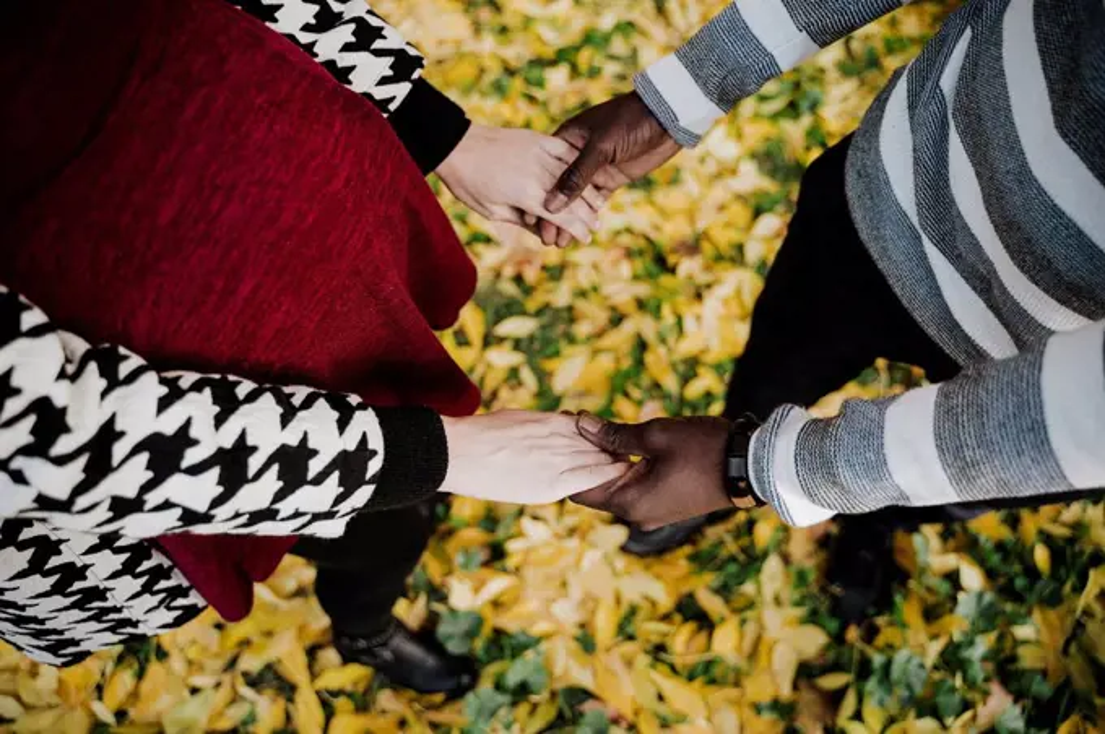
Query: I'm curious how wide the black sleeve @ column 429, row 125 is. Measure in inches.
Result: Probably around 3.2 in.
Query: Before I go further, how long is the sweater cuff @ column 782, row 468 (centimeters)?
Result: Estimated 8.6 cm.
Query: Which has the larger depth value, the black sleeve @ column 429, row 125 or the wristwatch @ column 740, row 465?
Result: The black sleeve is farther.
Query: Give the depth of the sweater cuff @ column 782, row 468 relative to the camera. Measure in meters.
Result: 0.786 m or so.
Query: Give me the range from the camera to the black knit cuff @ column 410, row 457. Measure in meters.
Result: Somewhere near 0.778 m.
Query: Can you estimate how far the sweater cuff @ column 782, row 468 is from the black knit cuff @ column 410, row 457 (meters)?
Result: ~0.276 m
